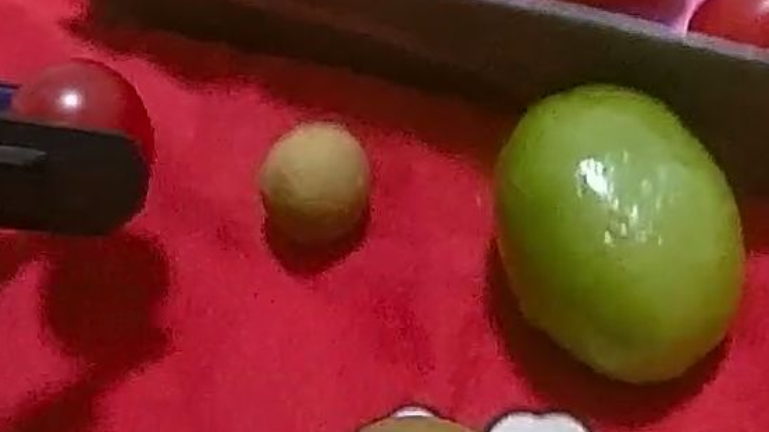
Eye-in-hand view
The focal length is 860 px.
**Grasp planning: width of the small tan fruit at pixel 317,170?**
Approximately 2.3 centimetres.

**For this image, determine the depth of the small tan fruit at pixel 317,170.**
Approximately 17.0 centimetres.

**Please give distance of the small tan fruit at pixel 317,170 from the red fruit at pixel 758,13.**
Approximately 9.3 centimetres.

